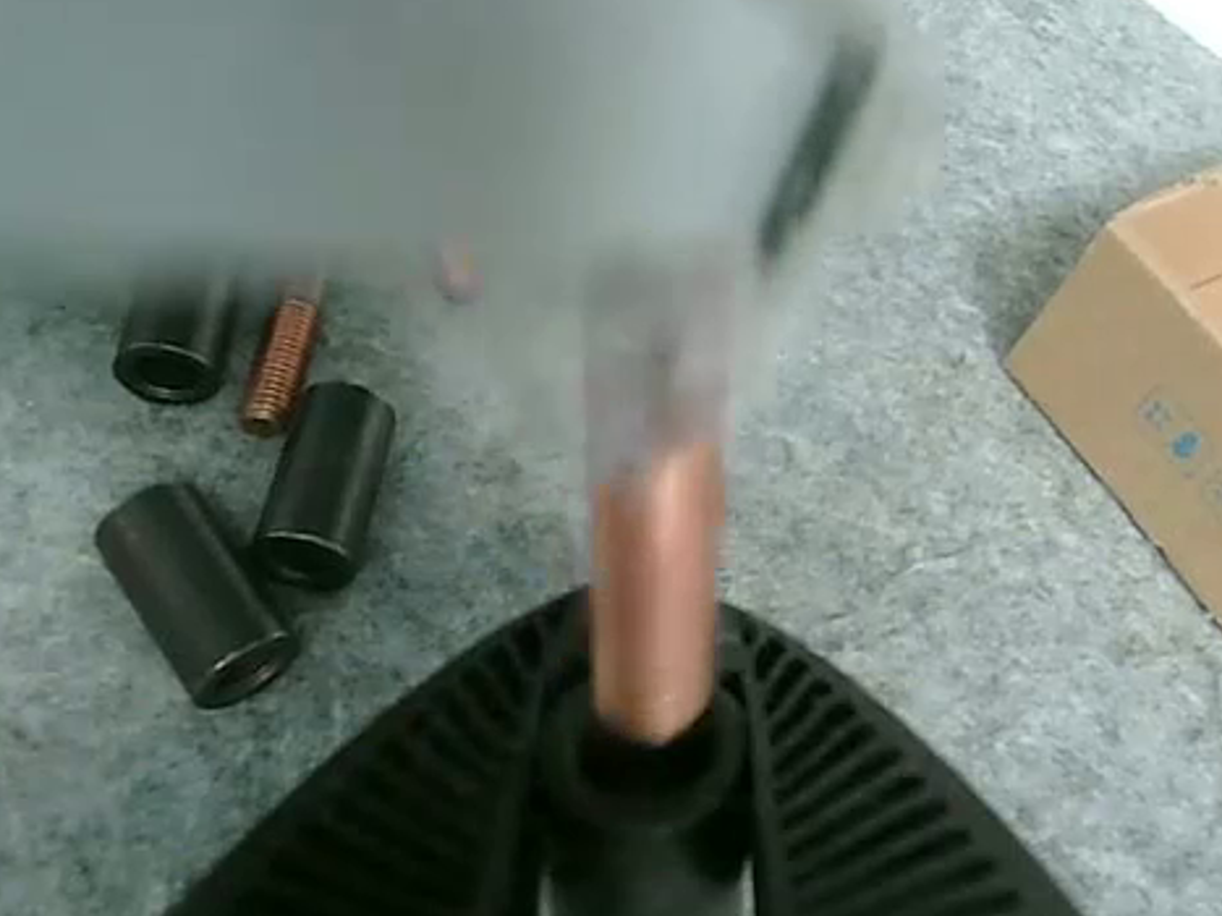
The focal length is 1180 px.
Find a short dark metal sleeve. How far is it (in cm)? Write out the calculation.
Position in the image: (226, 642)
Edges: (133, 499), (257, 689)
Size in pixels = √((257 − 133)² + (689 − 499)²) = 227 px
Actual size ≈ 3.7 cm
Distance = focal length × actual size / size in pixels = 1180 × 3.7 / 227 = 19.2 cm
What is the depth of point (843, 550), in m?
0.245
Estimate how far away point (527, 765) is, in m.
0.098
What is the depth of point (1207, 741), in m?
0.244
